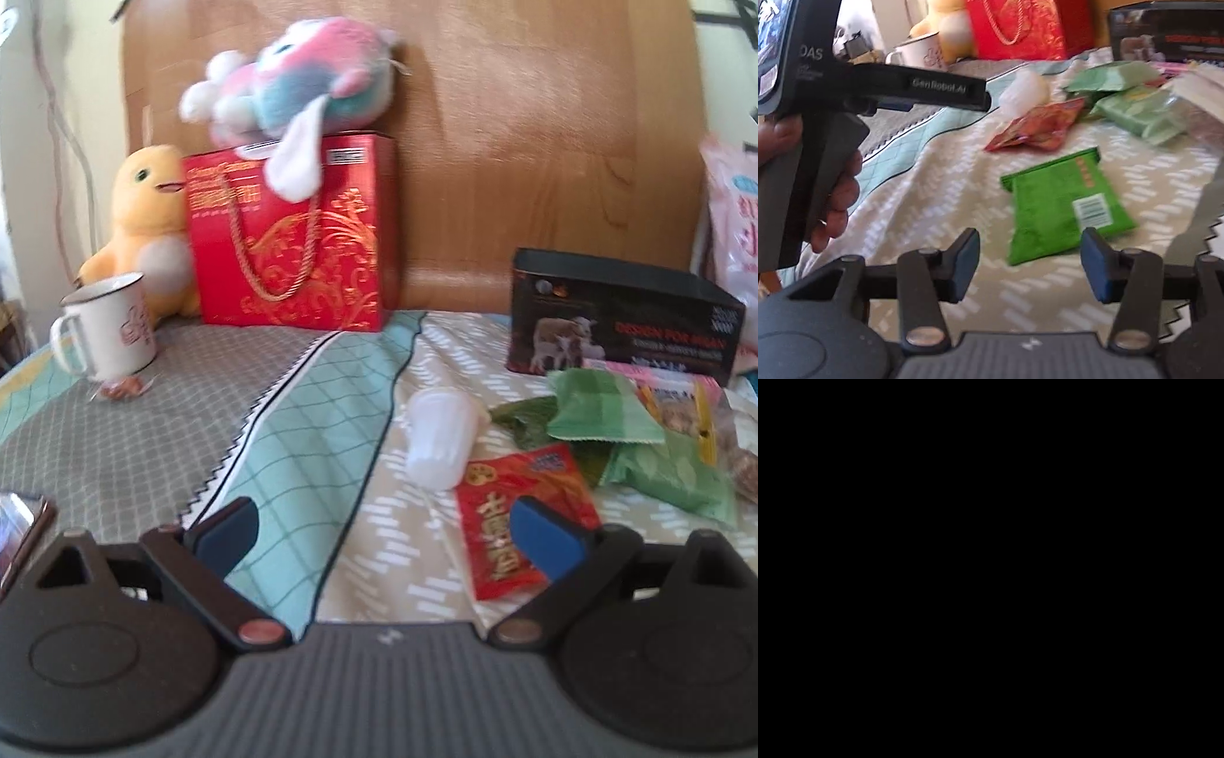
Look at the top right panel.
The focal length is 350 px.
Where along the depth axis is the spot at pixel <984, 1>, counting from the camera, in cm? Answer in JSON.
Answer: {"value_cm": 58}
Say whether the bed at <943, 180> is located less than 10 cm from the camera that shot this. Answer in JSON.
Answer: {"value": false}
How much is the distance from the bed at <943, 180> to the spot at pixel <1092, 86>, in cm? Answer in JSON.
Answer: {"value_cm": 16}
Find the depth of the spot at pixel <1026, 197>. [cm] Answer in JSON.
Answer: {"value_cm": 23}
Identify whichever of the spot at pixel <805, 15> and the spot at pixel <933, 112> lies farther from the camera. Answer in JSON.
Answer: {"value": "spot at pixel <933, 112>"}
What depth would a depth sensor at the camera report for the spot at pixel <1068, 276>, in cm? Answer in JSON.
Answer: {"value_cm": 17}
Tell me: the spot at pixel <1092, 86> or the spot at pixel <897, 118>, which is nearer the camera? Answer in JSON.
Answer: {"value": "spot at pixel <1092, 86>"}
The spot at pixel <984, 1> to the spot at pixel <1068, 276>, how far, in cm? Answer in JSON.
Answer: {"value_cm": 56}
